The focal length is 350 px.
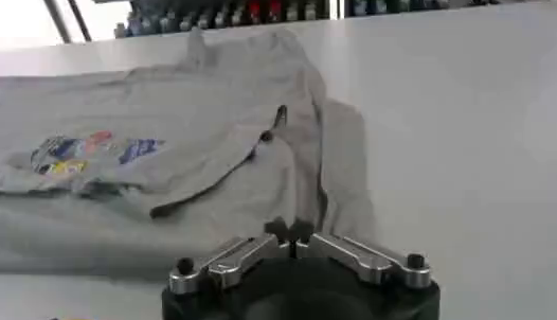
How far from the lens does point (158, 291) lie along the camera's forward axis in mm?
240

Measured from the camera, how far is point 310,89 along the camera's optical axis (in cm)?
41.1

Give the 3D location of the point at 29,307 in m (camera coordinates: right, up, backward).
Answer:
(-0.172, -0.102, -0.242)

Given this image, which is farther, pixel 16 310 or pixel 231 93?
pixel 231 93

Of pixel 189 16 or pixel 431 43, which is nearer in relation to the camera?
pixel 431 43

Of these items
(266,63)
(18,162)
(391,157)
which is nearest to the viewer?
(391,157)

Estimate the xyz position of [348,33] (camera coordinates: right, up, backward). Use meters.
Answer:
(0.110, 0.198, -0.544)

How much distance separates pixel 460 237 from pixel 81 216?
0.290 meters

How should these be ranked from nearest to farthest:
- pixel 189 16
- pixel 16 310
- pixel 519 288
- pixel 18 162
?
pixel 519 288 < pixel 16 310 < pixel 18 162 < pixel 189 16

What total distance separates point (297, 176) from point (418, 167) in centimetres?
10.5

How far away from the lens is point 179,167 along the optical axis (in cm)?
32.0

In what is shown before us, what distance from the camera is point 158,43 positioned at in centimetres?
60.6

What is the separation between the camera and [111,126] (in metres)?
0.402

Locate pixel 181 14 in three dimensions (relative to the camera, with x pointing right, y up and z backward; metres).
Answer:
(-0.406, 0.608, -1.454)

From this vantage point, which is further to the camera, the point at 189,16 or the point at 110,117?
the point at 189,16

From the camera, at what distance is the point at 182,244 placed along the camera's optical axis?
0.238m

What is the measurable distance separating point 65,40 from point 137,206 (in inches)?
89.83

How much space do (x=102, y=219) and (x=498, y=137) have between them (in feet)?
1.150

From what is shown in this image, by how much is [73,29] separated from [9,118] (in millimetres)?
1972

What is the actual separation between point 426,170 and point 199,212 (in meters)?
0.191

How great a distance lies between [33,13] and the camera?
6.737ft

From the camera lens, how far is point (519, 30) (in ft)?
1.612

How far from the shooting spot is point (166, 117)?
40.5 centimetres
